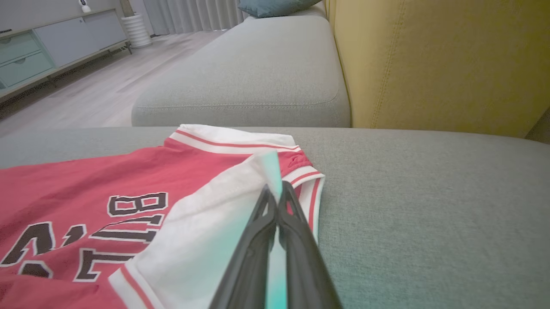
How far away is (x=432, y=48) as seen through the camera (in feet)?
0.971

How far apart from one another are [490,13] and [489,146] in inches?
6.86

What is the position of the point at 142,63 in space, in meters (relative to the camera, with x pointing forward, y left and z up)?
(2.197, 1.399, 1.151)

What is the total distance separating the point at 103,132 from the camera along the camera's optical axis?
14.13 inches

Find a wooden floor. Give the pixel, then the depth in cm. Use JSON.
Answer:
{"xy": [86, 94], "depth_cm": 166.3}

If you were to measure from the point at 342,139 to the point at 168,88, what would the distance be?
478 millimetres

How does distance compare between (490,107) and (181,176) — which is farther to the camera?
(490,107)

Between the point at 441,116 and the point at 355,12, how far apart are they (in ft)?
1.121

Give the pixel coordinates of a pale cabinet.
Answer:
[25, 56]

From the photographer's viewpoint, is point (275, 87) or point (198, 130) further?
point (275, 87)

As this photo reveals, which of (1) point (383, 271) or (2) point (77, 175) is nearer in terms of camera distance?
(1) point (383, 271)

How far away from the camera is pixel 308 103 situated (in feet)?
1.506

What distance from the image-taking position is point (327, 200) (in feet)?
0.646

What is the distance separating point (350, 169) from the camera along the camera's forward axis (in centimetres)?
22.8

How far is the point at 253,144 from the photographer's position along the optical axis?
9.66 inches

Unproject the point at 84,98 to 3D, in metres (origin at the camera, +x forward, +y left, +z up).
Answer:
(1.593, 1.480, 0.572)

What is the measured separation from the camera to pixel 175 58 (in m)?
2.209

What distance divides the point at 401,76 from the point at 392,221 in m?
0.275

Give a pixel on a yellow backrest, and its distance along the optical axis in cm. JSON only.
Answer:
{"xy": [430, 64], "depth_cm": 30.9}

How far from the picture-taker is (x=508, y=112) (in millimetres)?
332
